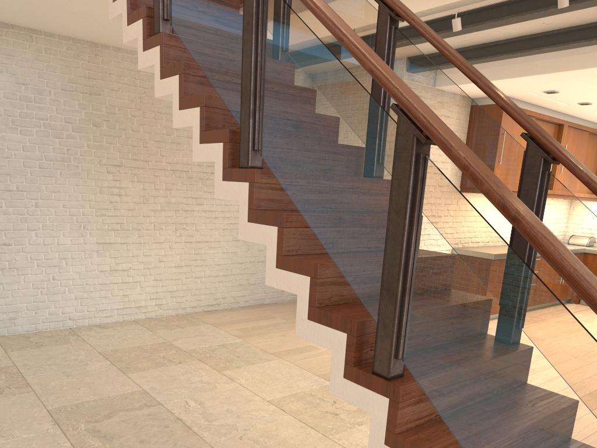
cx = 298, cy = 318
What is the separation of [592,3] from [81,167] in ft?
15.0

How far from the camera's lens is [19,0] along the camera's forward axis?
389 cm

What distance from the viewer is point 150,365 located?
14.8 feet

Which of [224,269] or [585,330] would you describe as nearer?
[585,330]

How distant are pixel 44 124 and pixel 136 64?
115 cm

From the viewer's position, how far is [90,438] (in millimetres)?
3199

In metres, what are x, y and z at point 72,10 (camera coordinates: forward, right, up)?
(4.06, -1.80, 2.46)

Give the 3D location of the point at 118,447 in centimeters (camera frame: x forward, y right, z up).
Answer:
(311, -111, -79)

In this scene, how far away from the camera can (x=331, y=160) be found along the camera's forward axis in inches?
81.9

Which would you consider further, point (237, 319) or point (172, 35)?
point (237, 319)

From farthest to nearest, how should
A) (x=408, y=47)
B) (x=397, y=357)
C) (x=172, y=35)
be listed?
(x=172, y=35) → (x=408, y=47) → (x=397, y=357)

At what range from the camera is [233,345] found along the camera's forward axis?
522 cm

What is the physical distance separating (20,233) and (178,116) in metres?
2.88

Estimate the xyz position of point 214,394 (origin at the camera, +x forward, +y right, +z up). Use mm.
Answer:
(3989, -661, -590)

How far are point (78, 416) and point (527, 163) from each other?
3123 millimetres

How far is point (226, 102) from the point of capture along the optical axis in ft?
8.62

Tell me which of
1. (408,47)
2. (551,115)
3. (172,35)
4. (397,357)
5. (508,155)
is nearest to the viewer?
(397,357)

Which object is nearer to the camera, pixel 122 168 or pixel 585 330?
pixel 585 330

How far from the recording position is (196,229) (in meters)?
6.14

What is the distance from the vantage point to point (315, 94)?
2109 mm

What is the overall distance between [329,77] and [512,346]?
1265 millimetres

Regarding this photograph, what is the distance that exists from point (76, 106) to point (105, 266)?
1618 millimetres

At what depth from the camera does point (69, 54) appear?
4.88m
